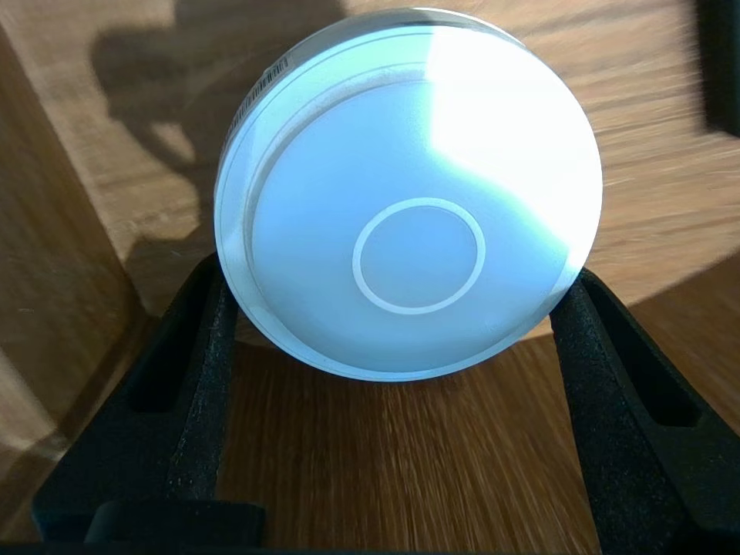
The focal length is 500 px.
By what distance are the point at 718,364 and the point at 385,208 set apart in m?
0.142

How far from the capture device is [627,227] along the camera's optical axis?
7.15 inches

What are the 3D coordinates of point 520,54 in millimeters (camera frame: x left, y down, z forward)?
(-25, -37, 85)

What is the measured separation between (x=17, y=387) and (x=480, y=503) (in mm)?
126

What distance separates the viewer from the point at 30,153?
13.2 cm

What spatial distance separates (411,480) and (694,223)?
0.137 metres

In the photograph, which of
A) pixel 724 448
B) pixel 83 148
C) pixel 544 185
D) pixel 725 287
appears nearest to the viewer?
pixel 724 448

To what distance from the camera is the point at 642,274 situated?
19.3 cm

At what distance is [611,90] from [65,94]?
0.533 feet

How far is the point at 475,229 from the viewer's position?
9.7cm

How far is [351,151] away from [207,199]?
0.089 metres

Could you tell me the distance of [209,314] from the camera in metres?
0.096

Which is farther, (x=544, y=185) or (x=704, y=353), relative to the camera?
(x=704, y=353)

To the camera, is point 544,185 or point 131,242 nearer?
point 544,185

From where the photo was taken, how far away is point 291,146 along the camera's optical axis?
86mm

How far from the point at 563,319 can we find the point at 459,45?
0.062m

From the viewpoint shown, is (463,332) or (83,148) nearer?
(463,332)

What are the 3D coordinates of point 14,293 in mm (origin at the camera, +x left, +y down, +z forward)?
(85, 4, 115)

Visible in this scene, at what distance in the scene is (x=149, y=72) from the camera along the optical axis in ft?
0.458

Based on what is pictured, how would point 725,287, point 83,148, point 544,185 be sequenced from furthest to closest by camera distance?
point 725,287 > point 83,148 > point 544,185

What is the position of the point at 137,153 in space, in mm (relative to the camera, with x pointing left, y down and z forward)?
(72, -38, 151)

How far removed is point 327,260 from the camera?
0.097 meters

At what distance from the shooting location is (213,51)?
0.139 metres
